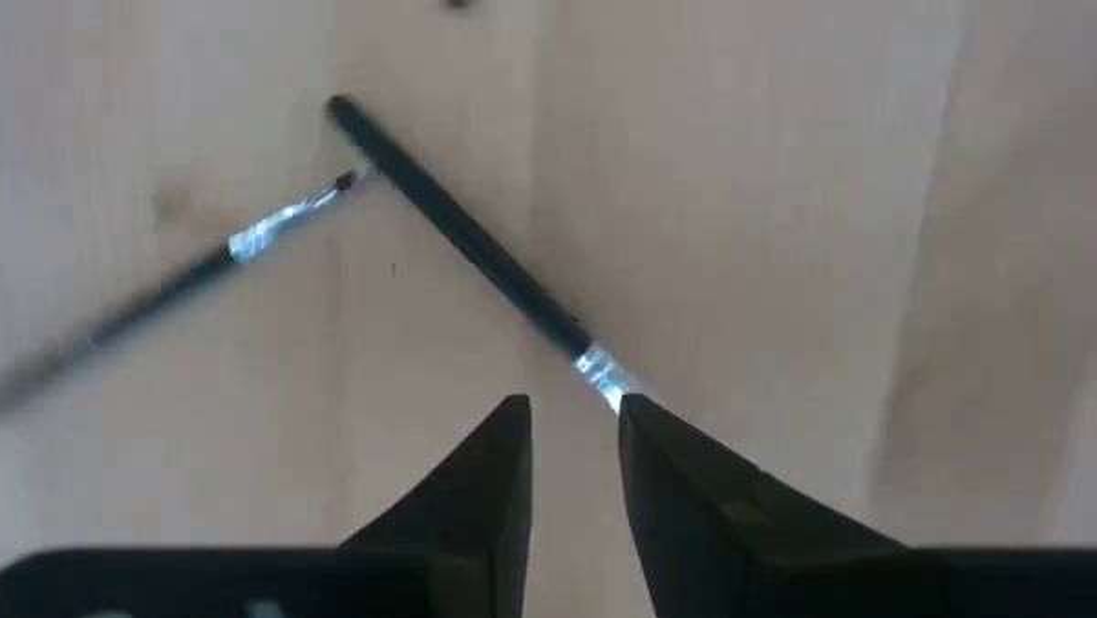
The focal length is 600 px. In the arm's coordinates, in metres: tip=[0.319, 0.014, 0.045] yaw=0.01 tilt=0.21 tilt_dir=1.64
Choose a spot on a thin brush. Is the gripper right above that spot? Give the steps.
Thin brush: at (13, 384)
Where the gripper would land: (552, 376)
Offset right in the image ~ -0.143 m
Offset up in the image ~ -0.005 m
Image right, in the arm's axes = (cos(yaw), sin(yaw)) = (cos(0.01), sin(0.01)) = (1.000, 0.010)
Image up, in the arm's axes = (-sin(yaw), cos(yaw)) = (-0.010, 1.000)
Move = offset right * image right + offset up * image up = -0.143 * (1.000, 0.010) + (-0.005) * (-0.010, 1.000) = (-0.143, -0.006) m
Goal = tip + move = (0.319, 0.014) + (-0.143, -0.006) = (0.176, 0.008) m
Length of the move = sqrt((-0.143)**2 + (-0.006)**2) = 0.143 m
Lined up (within 0.02 m)? 0.143 >= 0.02, so no
